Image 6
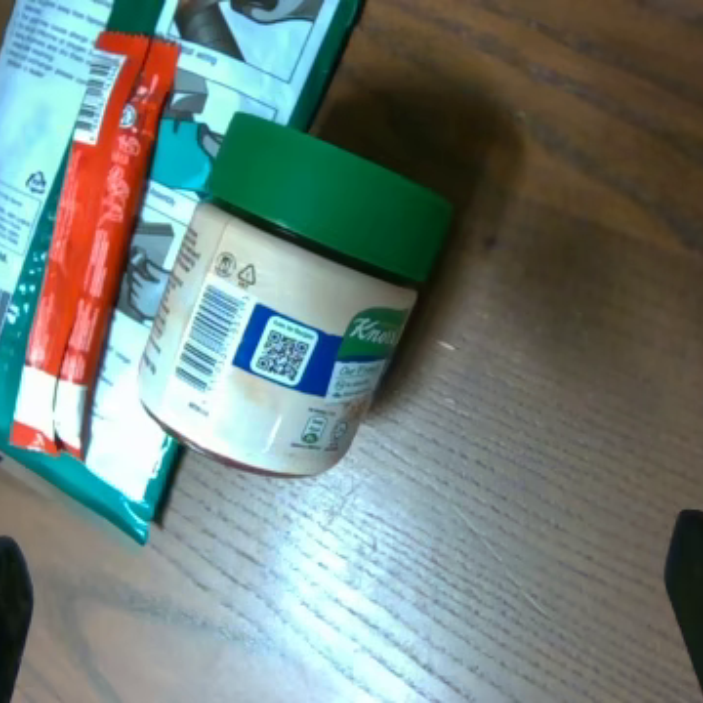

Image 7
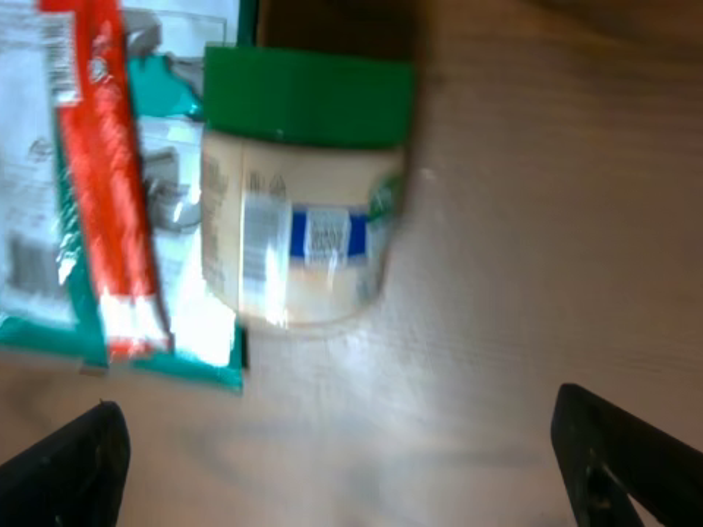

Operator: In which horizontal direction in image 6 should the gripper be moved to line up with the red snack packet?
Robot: Left.
